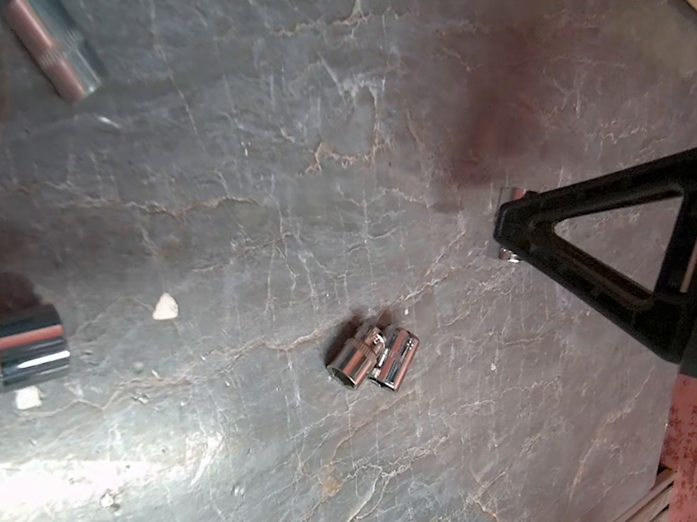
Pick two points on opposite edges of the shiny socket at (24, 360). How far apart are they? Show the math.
Actual span ~ 1.7 cm
Endpoints: (10, 317), (32, 384)
Span in the image = sqrt((32 - 10)**2 + (384 - 317)**2) = 71 px
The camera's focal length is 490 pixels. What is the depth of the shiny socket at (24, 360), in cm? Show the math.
Distance from the camera = focal length * actual span / span in the image = 490 * 1.7 / 71 = 11.7 cm
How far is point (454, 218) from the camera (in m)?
0.251
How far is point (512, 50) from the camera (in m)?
0.255
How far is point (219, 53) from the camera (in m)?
0.160
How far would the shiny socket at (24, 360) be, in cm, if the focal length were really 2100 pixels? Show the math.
Distance from the camera = focal length * actual span / span in the image = 2100 * 1.7 / 71 = 50.3 cm
